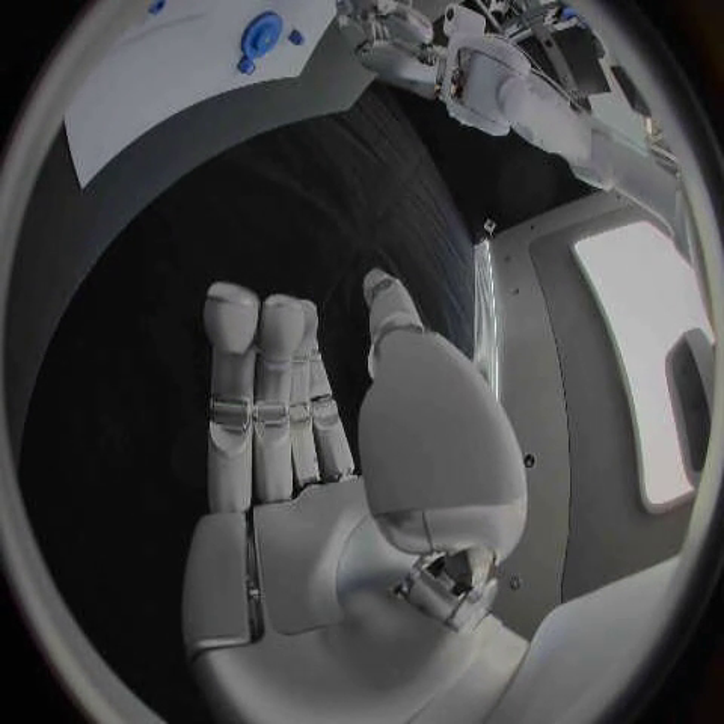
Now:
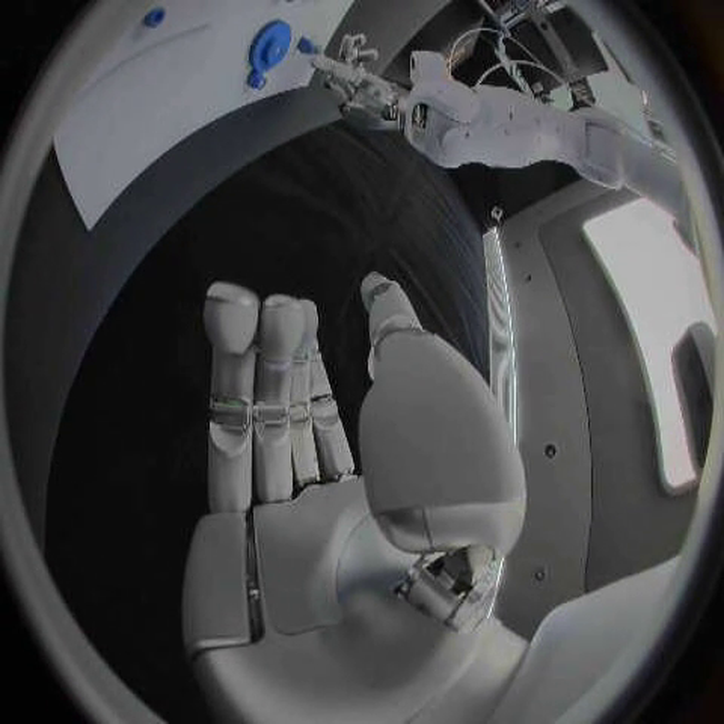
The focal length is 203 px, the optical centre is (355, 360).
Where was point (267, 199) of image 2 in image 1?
[257, 186]
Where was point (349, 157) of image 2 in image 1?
[343, 154]
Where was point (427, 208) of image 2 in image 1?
[419, 213]
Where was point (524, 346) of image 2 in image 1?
[508, 358]
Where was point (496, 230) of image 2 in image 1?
[488, 242]
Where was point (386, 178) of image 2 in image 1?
[380, 179]
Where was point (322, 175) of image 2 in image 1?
[314, 168]
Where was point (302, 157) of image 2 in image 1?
[296, 148]
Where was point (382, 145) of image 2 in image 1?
[375, 143]
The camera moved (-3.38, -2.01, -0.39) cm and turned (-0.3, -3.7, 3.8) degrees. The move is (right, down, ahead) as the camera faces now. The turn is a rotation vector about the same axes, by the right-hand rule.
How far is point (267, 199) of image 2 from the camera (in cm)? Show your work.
Match in image 1: (257, 186)
Lens distortion: too large to triangulate
Depth ~ 60.2 cm
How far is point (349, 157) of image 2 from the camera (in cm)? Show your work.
Match in image 1: (343, 154)
Lens distortion: small
With the camera's turn undone = (343, 154) rotated by (0.3, 3.7, -3.8) degrees = (342, 153)
Parallax in x = 342 - 349 = -7 px, too small to triangulate
Depth ~ 91.1 cm
